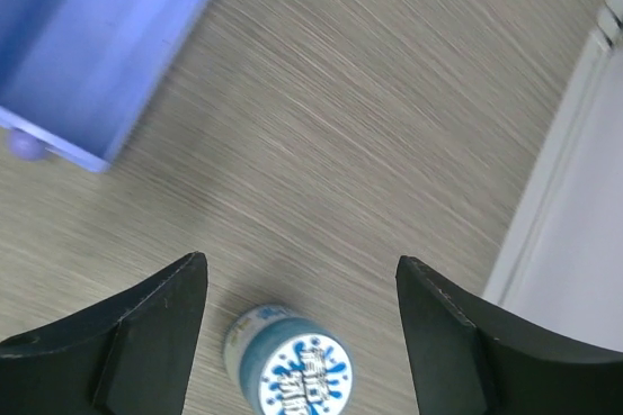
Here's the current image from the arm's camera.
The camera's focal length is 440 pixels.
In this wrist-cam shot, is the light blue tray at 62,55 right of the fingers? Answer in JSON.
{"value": false}
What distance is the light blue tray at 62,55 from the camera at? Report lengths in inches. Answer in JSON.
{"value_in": 10.1}
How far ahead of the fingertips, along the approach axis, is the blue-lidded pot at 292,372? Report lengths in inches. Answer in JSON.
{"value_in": 0.3}
